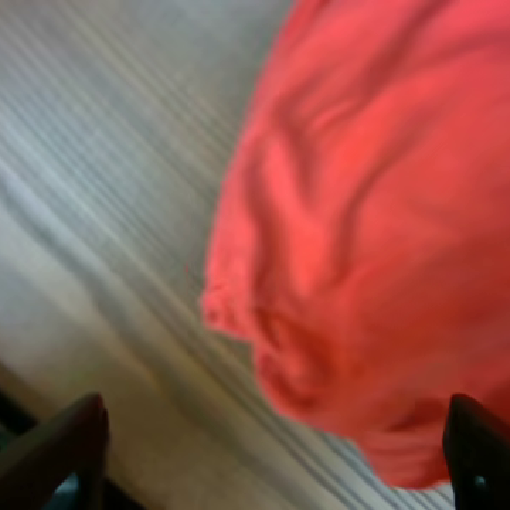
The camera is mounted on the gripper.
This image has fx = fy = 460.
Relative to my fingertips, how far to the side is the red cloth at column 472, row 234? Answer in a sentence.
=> The horizontal offset in the image from the tool tip to the red cloth is 0.090 m to the right.
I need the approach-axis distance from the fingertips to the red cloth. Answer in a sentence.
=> In the gripper's forward direction, the gap from the tips to the red cloth measures 0.126 m.
